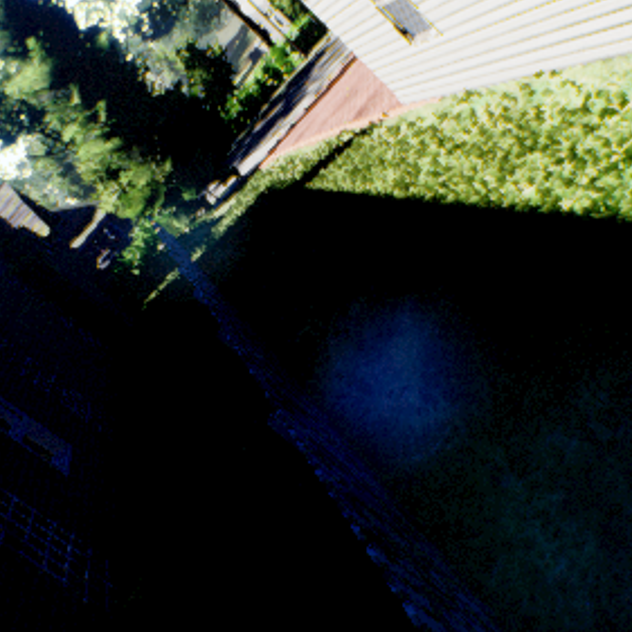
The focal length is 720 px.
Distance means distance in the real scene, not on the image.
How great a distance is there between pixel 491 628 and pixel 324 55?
41195mm

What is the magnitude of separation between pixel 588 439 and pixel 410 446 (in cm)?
174

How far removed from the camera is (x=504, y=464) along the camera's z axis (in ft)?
15.6

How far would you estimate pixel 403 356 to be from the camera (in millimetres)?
6721

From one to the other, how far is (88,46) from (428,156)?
25.0 meters

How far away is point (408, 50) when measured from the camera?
35.8 feet

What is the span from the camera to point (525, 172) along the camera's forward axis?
23.8 feet

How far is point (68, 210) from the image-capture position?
2175 inches

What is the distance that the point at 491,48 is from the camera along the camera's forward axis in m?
9.15

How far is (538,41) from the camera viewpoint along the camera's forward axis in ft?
27.2

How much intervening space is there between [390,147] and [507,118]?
2.98 m

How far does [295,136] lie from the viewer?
2268 centimetres

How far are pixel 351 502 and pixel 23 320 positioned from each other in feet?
40.6

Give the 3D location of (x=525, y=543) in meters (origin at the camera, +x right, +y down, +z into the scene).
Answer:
(1.19, 1.30, 4.23)

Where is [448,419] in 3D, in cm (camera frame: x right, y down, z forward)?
(99, 78, 552)

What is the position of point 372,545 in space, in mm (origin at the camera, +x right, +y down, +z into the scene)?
(236, 987, 3147)

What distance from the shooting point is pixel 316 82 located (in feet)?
119

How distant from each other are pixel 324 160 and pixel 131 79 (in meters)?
15.4
